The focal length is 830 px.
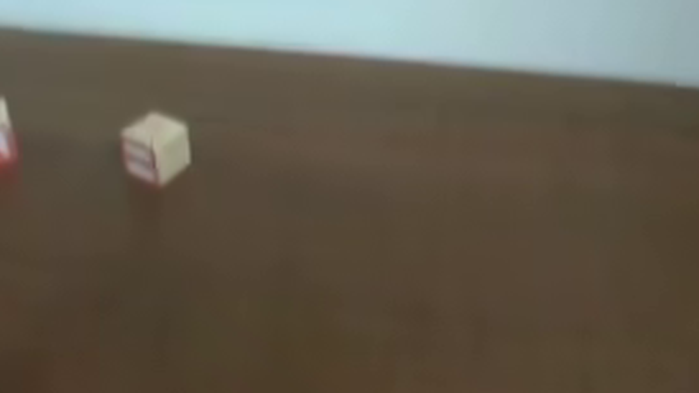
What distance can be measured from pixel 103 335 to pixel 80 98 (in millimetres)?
237

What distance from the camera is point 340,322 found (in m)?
0.442

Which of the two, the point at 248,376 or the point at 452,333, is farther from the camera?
the point at 452,333

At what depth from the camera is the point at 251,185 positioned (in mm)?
532

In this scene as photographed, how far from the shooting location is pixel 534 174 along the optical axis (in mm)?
550

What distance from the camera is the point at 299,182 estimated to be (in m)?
0.536

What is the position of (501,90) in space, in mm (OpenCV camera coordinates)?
(117, -82, 635)

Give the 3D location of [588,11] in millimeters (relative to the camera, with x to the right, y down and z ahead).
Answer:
(183, -142, 623)

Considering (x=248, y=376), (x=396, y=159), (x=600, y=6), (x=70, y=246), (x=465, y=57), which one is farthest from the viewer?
(x=465, y=57)

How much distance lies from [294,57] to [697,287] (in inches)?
13.68

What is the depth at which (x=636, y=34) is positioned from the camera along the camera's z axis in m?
0.629

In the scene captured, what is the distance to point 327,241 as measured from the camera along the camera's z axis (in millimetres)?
493

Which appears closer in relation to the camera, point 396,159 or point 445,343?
point 445,343

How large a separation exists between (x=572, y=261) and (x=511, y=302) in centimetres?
5.3

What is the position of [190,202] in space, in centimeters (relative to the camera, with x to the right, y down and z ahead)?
(-9.8, 0.3, 51.6)

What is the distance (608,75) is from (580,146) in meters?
0.108

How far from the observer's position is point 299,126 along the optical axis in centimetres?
58.8

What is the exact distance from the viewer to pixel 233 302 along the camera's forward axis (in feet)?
1.480

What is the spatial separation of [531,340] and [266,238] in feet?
0.526

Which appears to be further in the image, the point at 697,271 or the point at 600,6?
the point at 600,6

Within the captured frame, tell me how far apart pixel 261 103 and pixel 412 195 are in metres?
0.147

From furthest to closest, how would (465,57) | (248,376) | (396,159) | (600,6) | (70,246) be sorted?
(465,57)
(600,6)
(396,159)
(70,246)
(248,376)

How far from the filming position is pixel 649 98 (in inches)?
24.89
